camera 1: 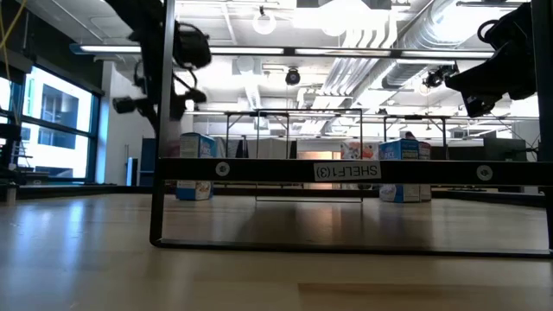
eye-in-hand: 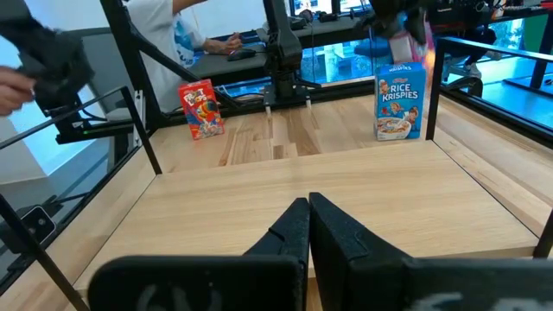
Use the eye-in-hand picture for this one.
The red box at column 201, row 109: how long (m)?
0.122 metres
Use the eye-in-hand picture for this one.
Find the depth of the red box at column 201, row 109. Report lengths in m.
0.624 metres
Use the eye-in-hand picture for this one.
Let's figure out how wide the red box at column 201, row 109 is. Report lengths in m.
0.074 metres
